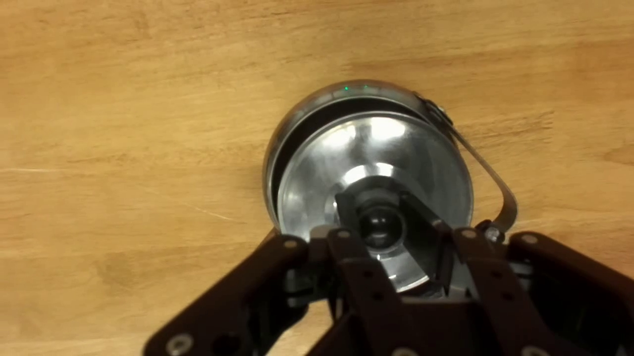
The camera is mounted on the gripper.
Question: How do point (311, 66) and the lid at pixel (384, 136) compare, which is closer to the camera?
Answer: the lid at pixel (384, 136)

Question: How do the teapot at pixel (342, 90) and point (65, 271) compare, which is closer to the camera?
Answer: the teapot at pixel (342, 90)

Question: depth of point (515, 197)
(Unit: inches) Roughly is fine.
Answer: approximately 10 in

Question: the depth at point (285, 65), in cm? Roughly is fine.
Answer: approximately 25 cm

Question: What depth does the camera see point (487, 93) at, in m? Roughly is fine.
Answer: approximately 0.24 m

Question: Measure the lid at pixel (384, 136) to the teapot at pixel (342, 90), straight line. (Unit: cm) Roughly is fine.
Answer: approximately 3 cm

